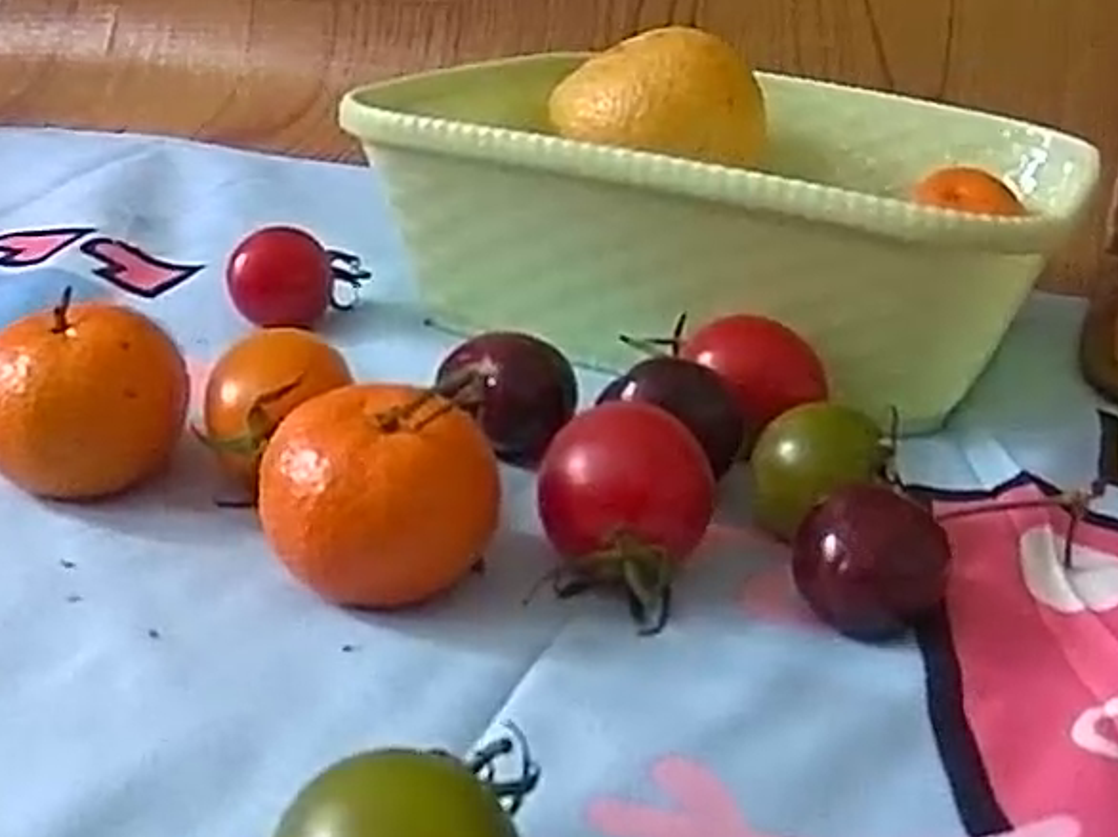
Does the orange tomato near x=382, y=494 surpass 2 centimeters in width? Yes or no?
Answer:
yes
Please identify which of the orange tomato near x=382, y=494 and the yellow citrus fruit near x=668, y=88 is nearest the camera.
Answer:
the orange tomato
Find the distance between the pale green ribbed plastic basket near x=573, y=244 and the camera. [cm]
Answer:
30.3 centimeters
